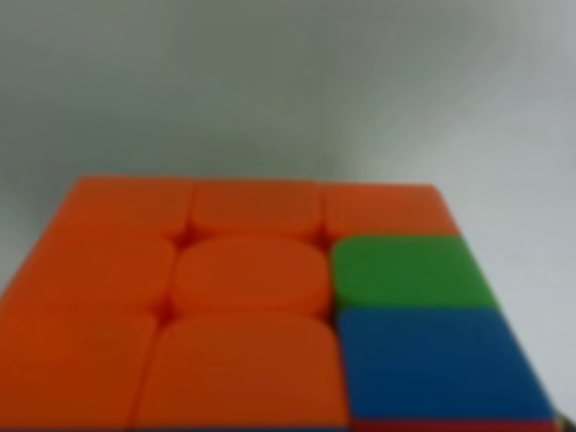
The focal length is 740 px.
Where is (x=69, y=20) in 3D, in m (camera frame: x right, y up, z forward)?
(-0.045, 0.041, 0.157)

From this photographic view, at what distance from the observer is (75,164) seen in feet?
0.538

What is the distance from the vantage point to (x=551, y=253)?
170 millimetres

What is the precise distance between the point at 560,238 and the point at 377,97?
2.07 inches

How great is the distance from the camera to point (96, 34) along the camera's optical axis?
6.20 inches

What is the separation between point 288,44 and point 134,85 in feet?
0.112

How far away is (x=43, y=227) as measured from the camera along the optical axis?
16.7 centimetres

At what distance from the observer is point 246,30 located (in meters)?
0.157

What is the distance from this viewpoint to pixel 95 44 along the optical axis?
15.8 centimetres

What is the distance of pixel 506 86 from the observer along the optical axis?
161 millimetres

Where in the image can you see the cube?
[242,324]

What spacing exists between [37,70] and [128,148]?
2.5cm

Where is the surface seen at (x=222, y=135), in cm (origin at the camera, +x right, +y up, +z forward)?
(-1.4, 1.8, 16.3)

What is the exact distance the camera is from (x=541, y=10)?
0.515 feet

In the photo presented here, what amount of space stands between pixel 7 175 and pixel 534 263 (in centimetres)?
11.9
